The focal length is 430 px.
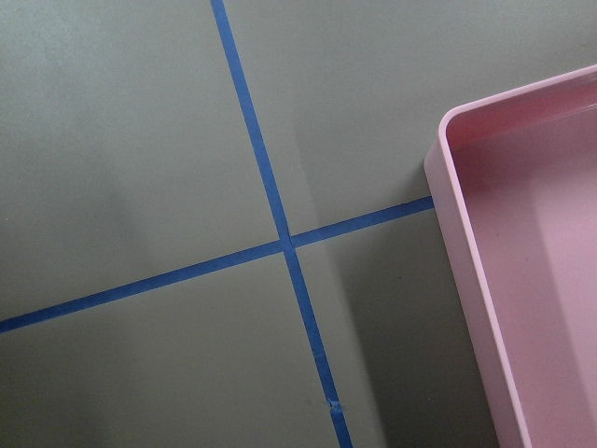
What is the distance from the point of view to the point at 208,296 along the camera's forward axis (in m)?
0.355

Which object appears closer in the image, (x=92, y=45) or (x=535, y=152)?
(x=535, y=152)

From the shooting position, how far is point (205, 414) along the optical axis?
0.357m

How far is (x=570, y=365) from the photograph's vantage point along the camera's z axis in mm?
324

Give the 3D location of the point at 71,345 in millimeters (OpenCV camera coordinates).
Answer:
(-193, 101, 368)

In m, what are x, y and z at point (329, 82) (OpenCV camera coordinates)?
(0.024, -0.114, 0.342)

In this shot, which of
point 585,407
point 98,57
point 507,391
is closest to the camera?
point 507,391

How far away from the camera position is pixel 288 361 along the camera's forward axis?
13.76 inches

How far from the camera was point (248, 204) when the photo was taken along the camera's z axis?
35.0cm

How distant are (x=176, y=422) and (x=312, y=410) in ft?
0.372

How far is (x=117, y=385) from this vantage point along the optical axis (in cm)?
36.4

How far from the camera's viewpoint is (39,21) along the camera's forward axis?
365mm

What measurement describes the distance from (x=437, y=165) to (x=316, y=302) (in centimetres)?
14.3

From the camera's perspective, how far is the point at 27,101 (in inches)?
14.49

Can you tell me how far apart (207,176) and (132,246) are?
86 millimetres

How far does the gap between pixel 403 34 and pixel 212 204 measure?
201mm

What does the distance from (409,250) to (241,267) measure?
0.440 feet

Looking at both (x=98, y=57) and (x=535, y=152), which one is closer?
(x=535, y=152)

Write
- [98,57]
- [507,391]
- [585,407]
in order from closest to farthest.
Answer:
[507,391]
[585,407]
[98,57]

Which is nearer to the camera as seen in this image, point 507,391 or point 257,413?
point 507,391

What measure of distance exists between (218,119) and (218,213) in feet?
0.248

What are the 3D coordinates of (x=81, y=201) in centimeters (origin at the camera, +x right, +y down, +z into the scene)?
(-18.3, -2.1, 36.4)

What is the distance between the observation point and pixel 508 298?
327 millimetres
